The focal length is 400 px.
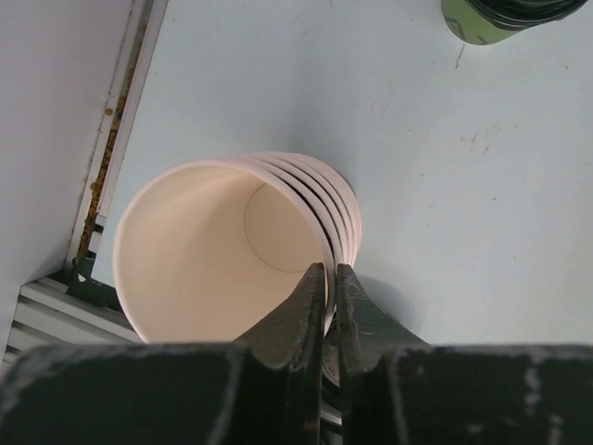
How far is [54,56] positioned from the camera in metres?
0.344

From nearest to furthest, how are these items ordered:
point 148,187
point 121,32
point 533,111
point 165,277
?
point 148,187, point 165,277, point 533,111, point 121,32

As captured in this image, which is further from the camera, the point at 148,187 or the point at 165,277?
the point at 165,277

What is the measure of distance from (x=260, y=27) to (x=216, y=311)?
0.821ft

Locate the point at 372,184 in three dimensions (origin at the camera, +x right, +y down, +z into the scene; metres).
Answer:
(0.067, -0.033, 0.345)

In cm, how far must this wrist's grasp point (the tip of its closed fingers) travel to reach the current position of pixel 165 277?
7.9

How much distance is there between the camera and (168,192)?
0.171m

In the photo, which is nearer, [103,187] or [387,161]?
[387,161]

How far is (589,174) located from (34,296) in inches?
21.00

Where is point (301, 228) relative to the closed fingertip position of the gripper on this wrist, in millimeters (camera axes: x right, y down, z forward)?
(-10, -15, 75)

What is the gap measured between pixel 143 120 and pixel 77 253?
18.4 cm

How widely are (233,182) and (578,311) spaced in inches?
12.87

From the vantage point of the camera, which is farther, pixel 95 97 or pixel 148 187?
pixel 95 97

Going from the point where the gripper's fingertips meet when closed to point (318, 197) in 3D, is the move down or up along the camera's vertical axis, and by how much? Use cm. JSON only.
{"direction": "up", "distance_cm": 2.9}

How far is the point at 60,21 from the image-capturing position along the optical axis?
0.335 meters

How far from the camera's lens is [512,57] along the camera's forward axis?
1.004 feet

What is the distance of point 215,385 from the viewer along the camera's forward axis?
32mm

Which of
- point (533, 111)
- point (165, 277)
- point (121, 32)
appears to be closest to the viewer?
point (165, 277)

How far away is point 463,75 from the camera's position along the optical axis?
31.5cm

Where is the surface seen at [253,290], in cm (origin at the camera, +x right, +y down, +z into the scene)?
(-2.3, 3.7, 21.7)

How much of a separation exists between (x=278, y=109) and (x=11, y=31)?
196mm

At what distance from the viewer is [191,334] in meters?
0.181

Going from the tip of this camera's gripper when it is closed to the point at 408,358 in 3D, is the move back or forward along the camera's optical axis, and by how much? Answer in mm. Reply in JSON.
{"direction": "back", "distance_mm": 116}

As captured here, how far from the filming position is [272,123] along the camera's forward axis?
0.351 m

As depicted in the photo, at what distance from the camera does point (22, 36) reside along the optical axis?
31.2 centimetres

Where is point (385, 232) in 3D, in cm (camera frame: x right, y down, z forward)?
(8.0, 0.9, 35.0)

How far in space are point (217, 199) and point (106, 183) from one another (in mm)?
275
